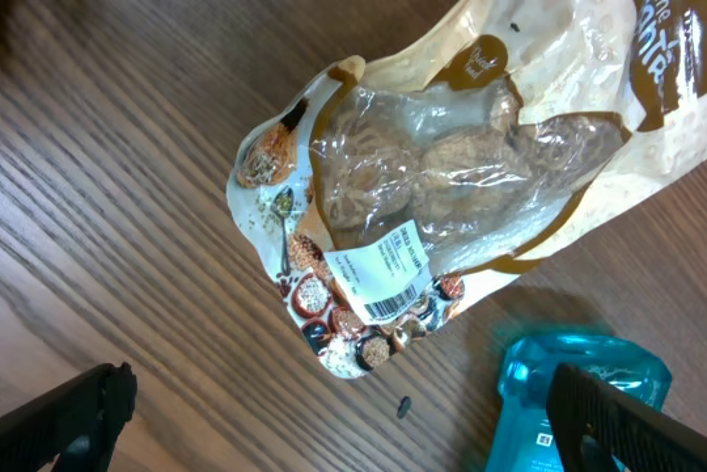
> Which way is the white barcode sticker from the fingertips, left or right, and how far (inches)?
0.7 in to the right
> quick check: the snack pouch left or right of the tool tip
Right
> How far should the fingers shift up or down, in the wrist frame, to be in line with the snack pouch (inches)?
1.3 in up
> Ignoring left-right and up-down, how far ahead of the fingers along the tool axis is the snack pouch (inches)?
3.2 in
